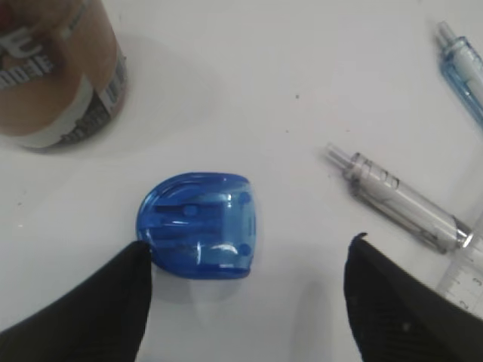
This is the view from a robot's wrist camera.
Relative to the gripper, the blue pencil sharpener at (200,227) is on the left.
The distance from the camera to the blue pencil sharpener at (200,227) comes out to 0.126 m.
